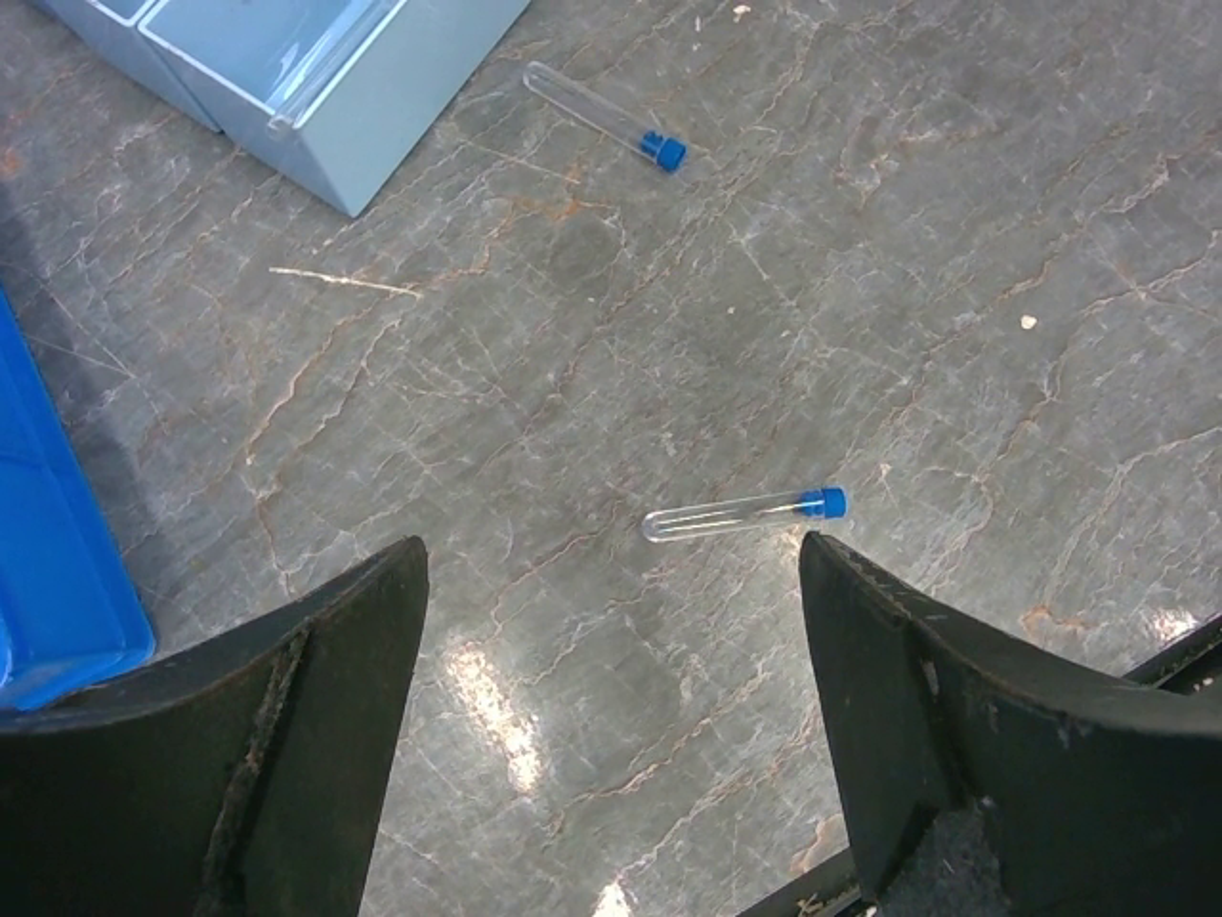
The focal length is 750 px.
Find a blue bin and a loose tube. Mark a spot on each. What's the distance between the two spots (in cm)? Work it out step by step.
Blue bin: at (58, 574), depth ≈ 26.6 cm
Loose tube: at (741, 512), depth ≈ 31.6 cm
Gap in the image plane ≈ 25.3 cm
Depth gap = 31.6 − 26.6 = 5.0 cm
Distance = √(gap in the image plane² + depth gap²) = √(25.3² + 5.0²) = 25.8 cm
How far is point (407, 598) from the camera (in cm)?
13.6
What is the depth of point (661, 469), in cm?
32.2
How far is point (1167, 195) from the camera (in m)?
0.35
